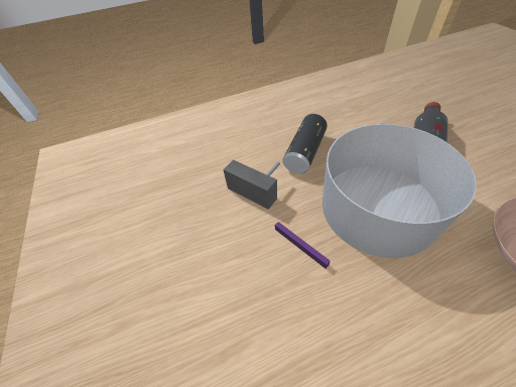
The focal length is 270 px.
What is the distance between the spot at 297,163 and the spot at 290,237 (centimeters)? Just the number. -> 14.7
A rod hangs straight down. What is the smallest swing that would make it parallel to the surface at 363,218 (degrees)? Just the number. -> 2
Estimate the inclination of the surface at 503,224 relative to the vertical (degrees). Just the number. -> 41
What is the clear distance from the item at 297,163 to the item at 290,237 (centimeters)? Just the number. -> 12.1
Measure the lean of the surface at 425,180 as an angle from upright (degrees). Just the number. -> 4
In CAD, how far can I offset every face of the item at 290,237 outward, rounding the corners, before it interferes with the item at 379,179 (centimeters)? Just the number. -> 4.8
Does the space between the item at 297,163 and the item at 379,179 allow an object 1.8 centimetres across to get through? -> Yes.
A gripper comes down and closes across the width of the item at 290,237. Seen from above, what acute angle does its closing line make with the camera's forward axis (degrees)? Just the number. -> 45
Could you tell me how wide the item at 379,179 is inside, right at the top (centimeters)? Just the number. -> 19.3
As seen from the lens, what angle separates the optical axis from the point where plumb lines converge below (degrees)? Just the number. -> 40
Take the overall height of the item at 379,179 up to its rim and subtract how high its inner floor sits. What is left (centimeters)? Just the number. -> 9.3
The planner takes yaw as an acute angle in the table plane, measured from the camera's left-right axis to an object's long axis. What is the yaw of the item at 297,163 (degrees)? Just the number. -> 66
